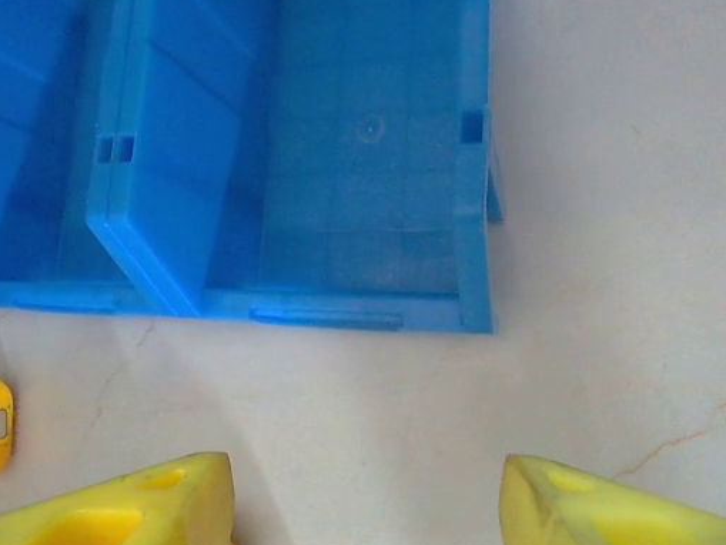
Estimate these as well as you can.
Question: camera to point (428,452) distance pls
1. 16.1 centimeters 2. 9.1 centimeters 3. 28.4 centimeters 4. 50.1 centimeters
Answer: 3

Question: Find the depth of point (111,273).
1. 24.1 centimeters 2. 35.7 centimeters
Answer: 2

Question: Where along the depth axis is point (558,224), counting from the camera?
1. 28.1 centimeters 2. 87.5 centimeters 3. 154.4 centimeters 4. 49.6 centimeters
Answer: 1

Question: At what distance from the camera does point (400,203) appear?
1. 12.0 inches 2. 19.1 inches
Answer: 1

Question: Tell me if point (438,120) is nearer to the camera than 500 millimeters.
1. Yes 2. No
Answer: 1

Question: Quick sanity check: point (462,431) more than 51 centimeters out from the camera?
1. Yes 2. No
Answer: 2

